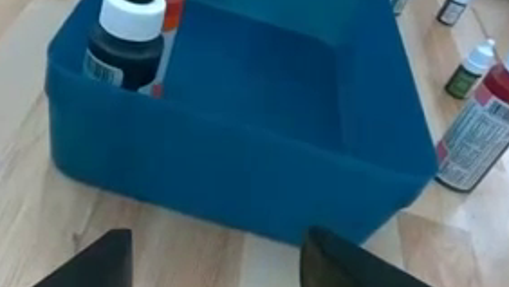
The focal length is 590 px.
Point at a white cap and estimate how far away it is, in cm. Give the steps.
Pixel: (130, 20)
Edge pixels: (101, 8), (163, 20)
Apparent size = √((163 − 101)² + (20 − 8)²) = 63 px
Physical size ≈ 2.7 cm
Distance = focal length × physical size ÷ apparent size = 590 × 2.7 ÷ 63 = 25.3 cm
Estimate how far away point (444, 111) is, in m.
0.450
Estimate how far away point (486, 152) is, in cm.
35.1
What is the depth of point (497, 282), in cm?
32.1
